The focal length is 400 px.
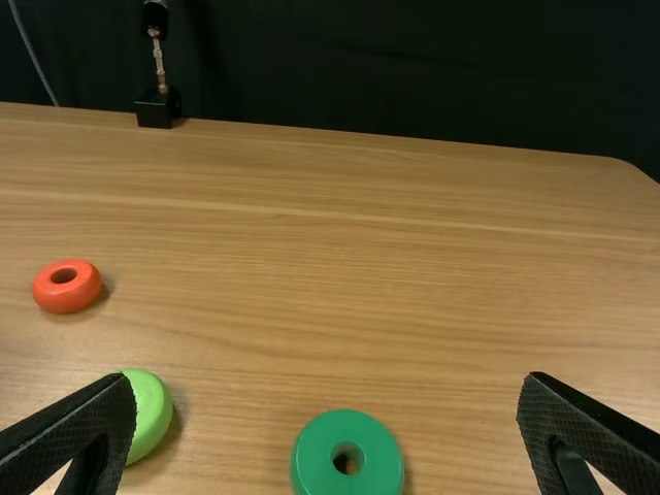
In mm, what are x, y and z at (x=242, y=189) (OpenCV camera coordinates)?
(-89, -66, 443)

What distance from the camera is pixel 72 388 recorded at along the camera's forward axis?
239 millimetres

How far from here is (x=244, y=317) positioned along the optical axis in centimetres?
29.7

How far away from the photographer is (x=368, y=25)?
0.59 meters

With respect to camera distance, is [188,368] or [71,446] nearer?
[71,446]

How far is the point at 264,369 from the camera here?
0.26 metres

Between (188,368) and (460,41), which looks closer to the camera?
(188,368)

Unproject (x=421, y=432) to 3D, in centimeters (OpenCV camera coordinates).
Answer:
(5.8, 10.9, 23.7)

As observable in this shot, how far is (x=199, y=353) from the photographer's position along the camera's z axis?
0.880ft

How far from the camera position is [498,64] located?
1.994 ft

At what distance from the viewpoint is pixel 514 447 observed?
23.5 cm

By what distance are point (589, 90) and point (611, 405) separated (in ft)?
1.79

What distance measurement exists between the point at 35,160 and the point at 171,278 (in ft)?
0.92

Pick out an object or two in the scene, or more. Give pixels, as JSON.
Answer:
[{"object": "dark green ring", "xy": [348, 454]}]

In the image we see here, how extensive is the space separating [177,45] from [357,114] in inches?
12.10

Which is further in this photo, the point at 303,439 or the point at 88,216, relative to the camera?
the point at 88,216

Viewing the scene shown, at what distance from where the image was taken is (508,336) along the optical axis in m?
0.30
